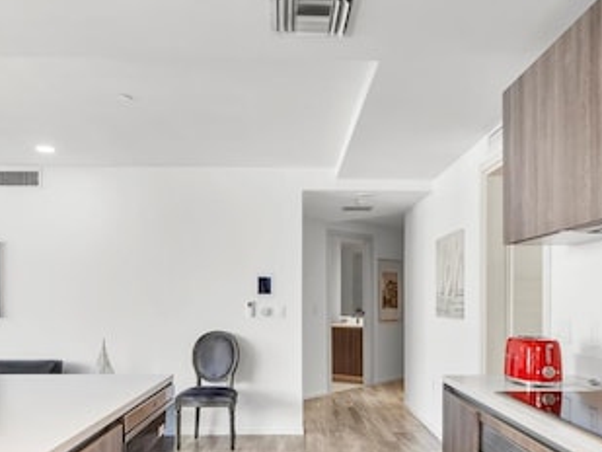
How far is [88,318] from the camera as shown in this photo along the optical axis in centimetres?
521

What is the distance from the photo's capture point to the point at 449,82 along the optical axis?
2913 millimetres

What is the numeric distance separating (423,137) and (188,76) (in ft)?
5.45

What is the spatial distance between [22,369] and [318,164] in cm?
336

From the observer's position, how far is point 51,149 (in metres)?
4.79

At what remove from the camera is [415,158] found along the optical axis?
4.52 meters

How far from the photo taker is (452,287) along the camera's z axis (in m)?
4.50

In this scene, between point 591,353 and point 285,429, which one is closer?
point 591,353

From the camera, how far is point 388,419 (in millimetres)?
5616

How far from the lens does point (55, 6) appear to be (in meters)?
2.14

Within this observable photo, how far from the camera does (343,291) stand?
28.9ft

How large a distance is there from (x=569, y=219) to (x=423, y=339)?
378 centimetres

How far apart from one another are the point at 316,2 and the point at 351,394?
5916 mm

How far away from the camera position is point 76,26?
90.1 inches

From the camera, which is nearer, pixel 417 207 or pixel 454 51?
pixel 454 51

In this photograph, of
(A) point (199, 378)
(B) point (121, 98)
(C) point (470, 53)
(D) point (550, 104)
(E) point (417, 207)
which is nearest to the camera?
(D) point (550, 104)

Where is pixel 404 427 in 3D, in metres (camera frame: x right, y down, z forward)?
(1.03, 2.03, 5.26)

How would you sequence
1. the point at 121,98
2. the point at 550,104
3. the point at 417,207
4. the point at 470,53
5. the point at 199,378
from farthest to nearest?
the point at 417,207 → the point at 199,378 → the point at 121,98 → the point at 470,53 → the point at 550,104

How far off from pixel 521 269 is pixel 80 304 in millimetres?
3952

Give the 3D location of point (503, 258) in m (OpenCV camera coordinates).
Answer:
(1.43, 0.24, 3.84)

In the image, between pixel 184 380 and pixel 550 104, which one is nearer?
pixel 550 104

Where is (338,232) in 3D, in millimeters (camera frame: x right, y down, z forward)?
(521, 132, 7659)

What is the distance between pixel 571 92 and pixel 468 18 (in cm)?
50
